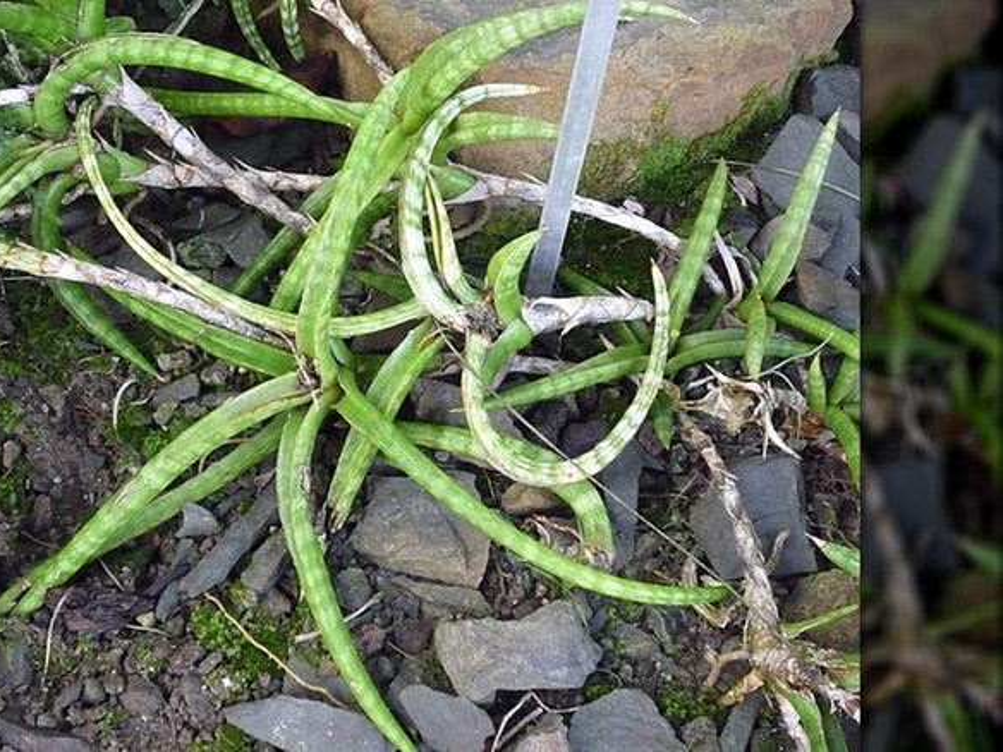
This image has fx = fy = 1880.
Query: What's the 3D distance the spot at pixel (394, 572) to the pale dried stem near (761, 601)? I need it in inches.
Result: Roughly 6.3 in
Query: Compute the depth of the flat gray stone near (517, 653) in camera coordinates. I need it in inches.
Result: Roughly 31.5 in
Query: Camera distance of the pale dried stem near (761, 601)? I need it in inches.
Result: Roughly 31.4 in
